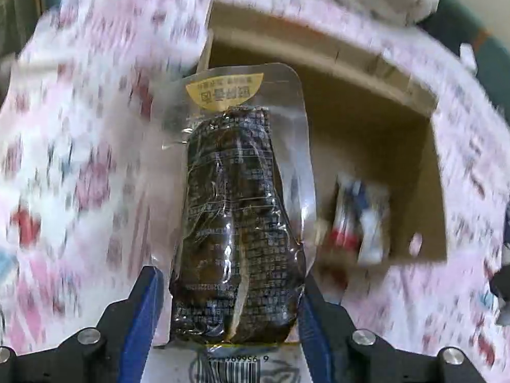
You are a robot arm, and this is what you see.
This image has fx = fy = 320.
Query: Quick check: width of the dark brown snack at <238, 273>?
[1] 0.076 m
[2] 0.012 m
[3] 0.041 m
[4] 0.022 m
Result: [3]
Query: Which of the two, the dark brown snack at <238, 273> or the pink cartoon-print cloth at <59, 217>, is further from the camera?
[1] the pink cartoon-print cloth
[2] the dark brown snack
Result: [1]
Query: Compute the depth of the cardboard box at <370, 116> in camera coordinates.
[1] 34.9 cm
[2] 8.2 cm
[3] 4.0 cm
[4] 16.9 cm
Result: [1]
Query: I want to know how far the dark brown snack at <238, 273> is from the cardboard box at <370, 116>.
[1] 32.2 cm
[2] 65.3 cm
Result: [1]
